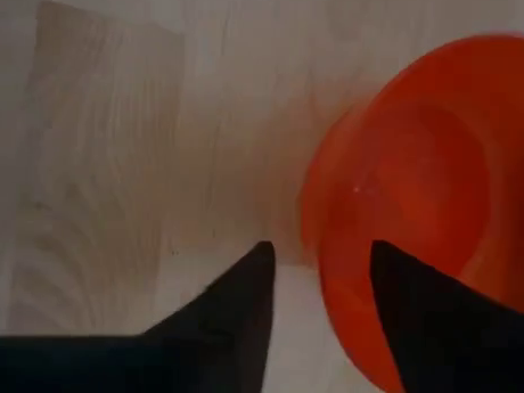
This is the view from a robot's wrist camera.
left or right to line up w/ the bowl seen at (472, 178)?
Looks like right.

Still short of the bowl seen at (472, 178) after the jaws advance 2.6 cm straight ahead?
Yes

